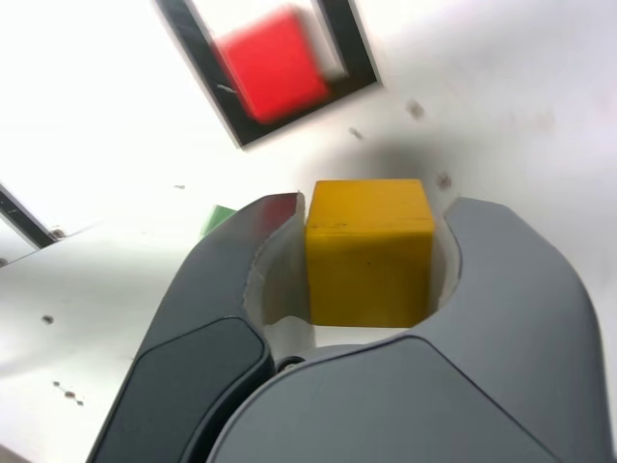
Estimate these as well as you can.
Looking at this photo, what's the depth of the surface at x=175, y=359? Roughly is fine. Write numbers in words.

Seven centimetres

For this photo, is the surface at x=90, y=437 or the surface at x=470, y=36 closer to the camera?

The surface at x=470, y=36

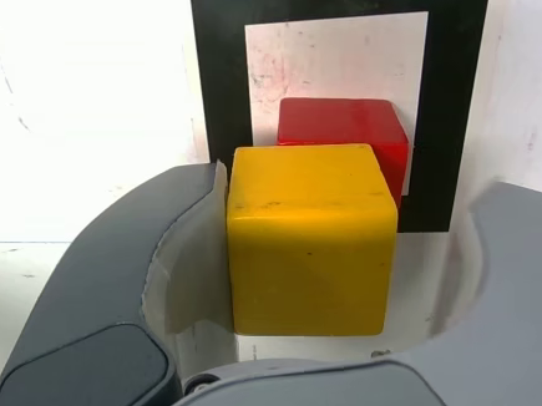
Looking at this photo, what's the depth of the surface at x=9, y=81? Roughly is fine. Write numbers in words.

Eighteen centimetres

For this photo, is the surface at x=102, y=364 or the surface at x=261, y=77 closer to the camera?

The surface at x=102, y=364

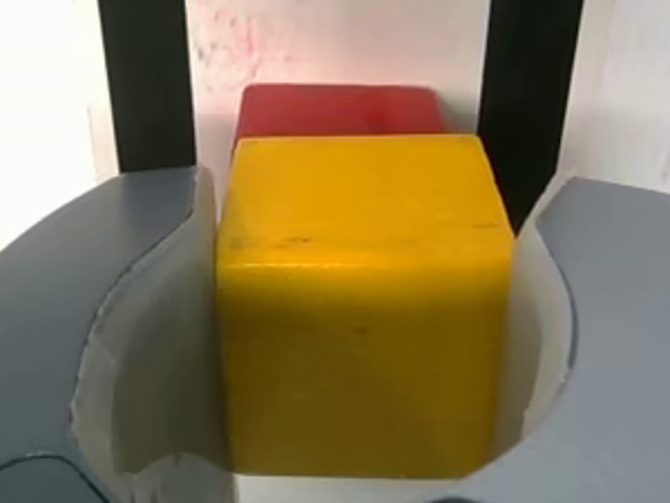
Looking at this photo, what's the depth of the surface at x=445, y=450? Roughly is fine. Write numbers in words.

Thirteen centimetres

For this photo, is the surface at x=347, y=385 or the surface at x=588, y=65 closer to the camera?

The surface at x=347, y=385

